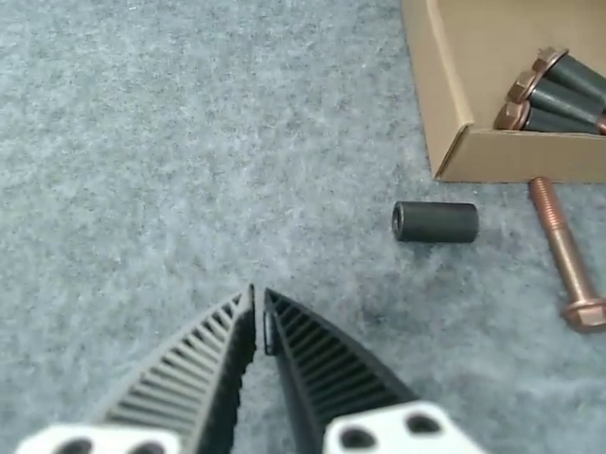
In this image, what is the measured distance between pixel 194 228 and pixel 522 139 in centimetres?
14.3

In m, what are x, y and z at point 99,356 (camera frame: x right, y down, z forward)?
(-0.079, 0.049, 0.167)

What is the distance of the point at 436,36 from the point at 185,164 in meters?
0.131

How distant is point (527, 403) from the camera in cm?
15.8

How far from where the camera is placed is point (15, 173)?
20.2 cm

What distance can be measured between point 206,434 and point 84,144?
6.96 inches

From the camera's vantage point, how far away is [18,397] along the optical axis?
0.161 meters

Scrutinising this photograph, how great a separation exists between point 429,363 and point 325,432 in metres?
0.099

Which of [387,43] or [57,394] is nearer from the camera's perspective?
[57,394]

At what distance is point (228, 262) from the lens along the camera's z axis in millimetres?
182

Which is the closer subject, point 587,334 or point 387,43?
point 587,334

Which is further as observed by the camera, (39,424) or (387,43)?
(387,43)

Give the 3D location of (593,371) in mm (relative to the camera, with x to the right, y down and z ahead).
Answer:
(110, 53, 161)

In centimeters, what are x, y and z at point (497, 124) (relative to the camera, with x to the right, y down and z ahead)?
(9.6, -5.2, 20.9)

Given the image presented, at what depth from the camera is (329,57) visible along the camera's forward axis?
0.753 feet

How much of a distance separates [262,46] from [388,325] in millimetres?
161

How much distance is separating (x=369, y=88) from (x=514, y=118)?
71 millimetres

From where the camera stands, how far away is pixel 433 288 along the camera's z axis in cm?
17.6

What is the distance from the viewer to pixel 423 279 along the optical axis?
17.8 centimetres

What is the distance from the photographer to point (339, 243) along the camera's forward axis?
18.5 centimetres

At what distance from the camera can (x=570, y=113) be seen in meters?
0.200
